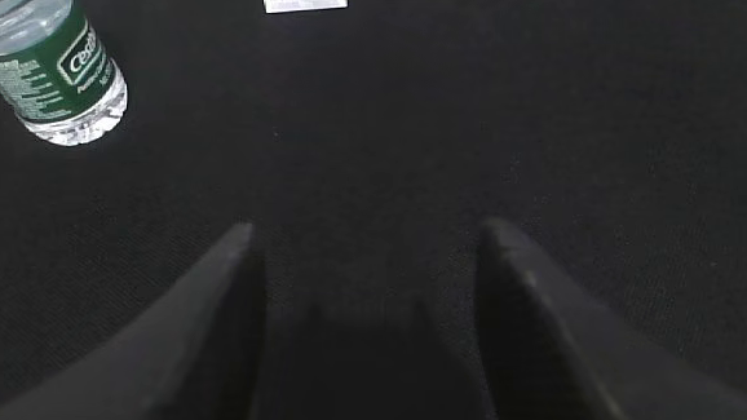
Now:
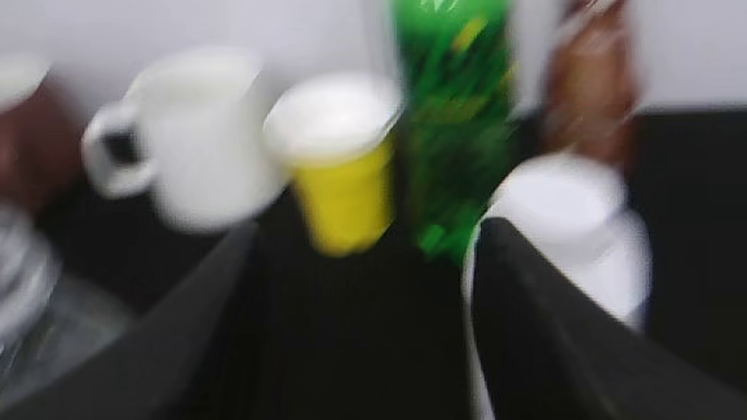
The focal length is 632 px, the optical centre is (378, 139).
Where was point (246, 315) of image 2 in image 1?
on the gripper
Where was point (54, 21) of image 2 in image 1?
out of view
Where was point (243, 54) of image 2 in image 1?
out of view
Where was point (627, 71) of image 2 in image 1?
out of view
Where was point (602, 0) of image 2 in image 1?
out of view
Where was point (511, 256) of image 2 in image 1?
on the gripper
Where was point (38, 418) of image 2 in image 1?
on the gripper
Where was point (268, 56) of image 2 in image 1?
out of view
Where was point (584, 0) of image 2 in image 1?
out of view
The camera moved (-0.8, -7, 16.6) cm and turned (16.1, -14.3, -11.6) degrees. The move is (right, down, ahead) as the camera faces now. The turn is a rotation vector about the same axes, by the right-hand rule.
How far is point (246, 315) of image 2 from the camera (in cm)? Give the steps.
Match in image 1: it moves with the camera, so can't triangulate
Depth by eye ≈ 10.0 cm
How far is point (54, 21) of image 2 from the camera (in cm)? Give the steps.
Match in image 1: out of view, so can't triangulate
Depth by eye ≈ 57.0 cm
